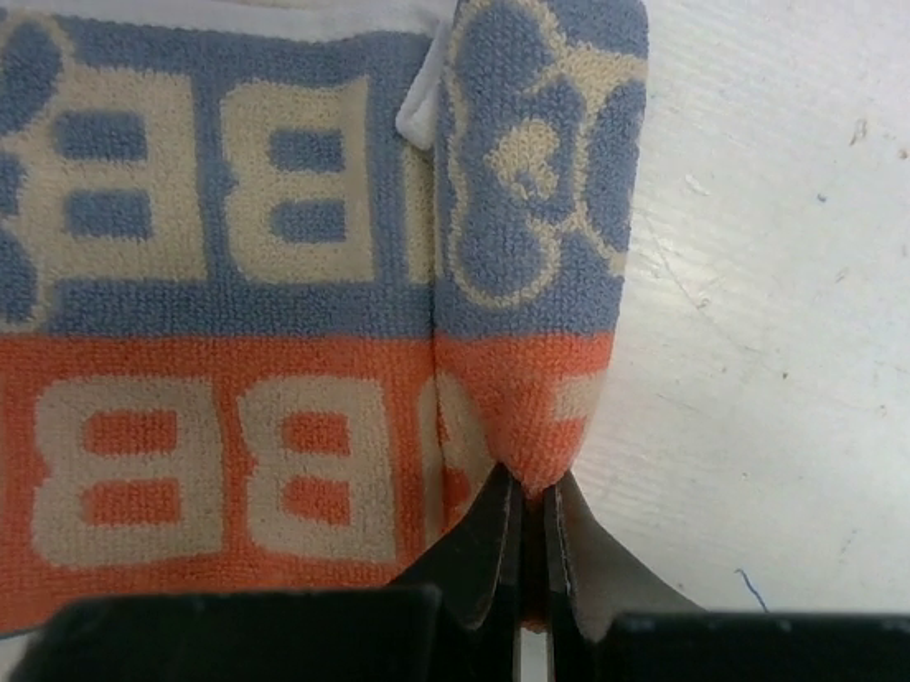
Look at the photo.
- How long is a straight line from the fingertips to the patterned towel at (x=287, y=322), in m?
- roughly 0.068 m
